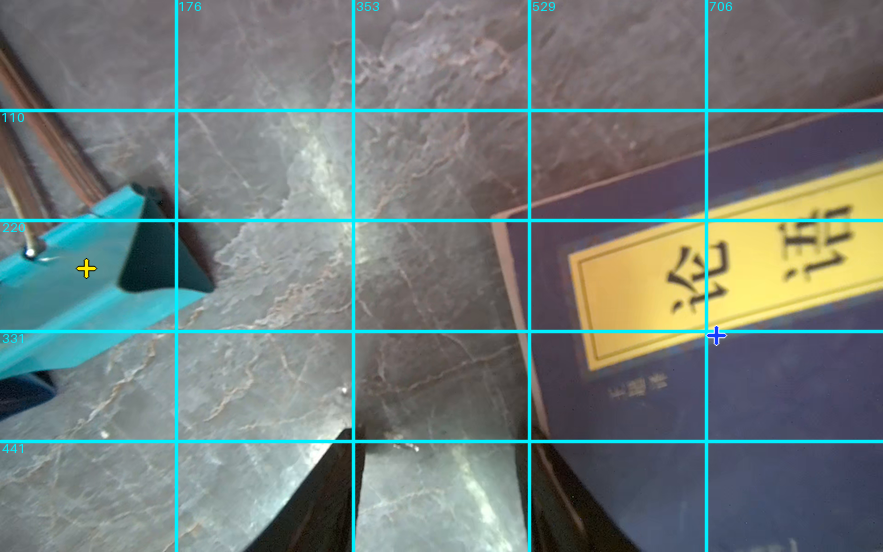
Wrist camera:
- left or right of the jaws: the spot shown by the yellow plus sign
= left
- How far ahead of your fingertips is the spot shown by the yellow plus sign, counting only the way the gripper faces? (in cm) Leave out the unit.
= 0.8
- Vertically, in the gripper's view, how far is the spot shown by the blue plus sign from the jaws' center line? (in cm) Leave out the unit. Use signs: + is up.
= +4.0
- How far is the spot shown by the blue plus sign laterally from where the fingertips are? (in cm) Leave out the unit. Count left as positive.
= -7.0
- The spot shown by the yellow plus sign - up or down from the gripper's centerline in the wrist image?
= up
